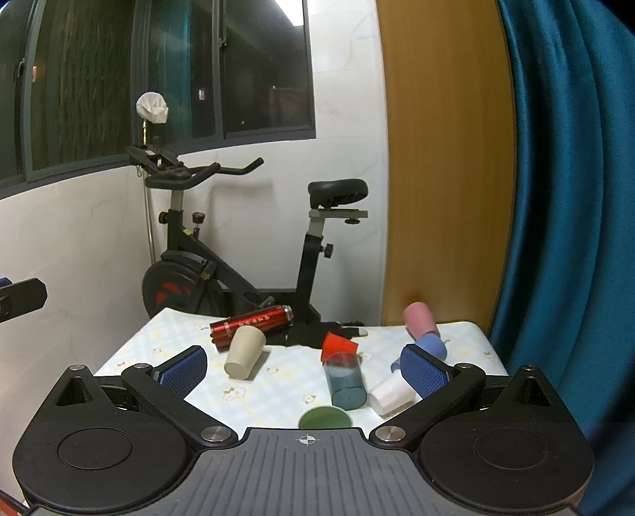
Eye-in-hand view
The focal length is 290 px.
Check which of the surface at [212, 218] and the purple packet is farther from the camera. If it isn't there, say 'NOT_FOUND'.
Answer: NOT_FOUND
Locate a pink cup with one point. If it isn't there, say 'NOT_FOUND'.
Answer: [419, 318]
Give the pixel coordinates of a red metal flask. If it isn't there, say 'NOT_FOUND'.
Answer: [250, 322]
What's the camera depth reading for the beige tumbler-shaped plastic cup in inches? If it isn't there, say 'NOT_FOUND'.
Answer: Somewhere near 22.1 inches.
